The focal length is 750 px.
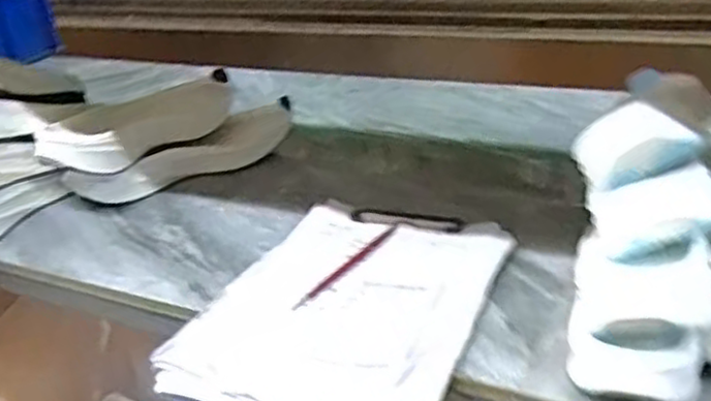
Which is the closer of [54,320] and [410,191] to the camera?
[410,191]

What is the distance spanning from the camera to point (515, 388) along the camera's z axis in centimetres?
54.2

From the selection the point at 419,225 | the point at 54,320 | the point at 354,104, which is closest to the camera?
the point at 419,225

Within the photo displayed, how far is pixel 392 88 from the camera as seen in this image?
3.829 feet

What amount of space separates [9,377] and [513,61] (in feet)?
4.206

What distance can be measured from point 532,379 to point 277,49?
1535 millimetres

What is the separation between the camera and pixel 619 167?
50.0 centimetres

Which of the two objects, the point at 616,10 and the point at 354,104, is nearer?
the point at 354,104

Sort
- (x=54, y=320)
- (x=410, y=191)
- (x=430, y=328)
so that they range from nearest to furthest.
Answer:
(x=430, y=328)
(x=410, y=191)
(x=54, y=320)

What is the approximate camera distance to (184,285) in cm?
71.9

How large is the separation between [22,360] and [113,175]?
713 mm

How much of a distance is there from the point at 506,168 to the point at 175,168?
1.335 feet

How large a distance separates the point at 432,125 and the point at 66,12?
6.458 ft

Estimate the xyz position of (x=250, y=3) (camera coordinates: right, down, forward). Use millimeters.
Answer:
(-346, -650, 2484)

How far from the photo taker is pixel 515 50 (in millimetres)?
1785

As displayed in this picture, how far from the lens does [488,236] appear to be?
706 mm

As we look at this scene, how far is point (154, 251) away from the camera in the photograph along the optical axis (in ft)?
2.585

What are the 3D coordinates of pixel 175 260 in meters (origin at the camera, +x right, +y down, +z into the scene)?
(-0.183, 0.061, 0.762)

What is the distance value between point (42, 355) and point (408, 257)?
3.312 ft

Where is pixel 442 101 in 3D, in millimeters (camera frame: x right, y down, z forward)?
(127, -143, 1092)

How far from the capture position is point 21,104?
33.73 inches

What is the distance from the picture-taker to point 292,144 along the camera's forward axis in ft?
3.240
